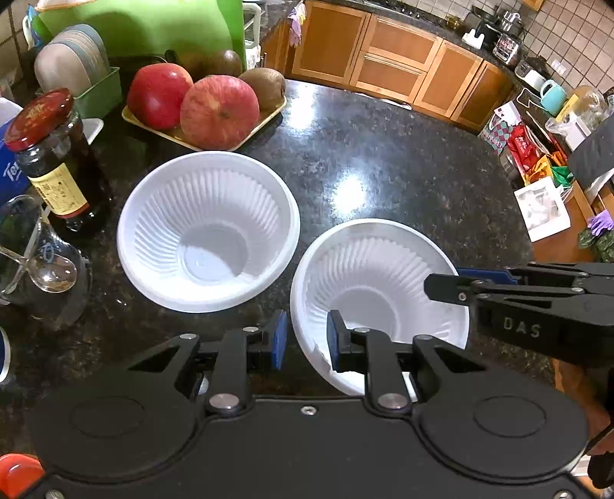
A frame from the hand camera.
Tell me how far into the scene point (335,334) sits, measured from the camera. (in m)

That's 0.113 m.

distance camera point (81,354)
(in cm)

Depth: 17.2 cm.

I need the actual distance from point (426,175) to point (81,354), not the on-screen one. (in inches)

They're about 16.9 in apart.

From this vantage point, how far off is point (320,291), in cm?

Point (320,291) sits about 20.2 cm away.

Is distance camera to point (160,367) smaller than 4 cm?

no

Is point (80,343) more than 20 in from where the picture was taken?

no

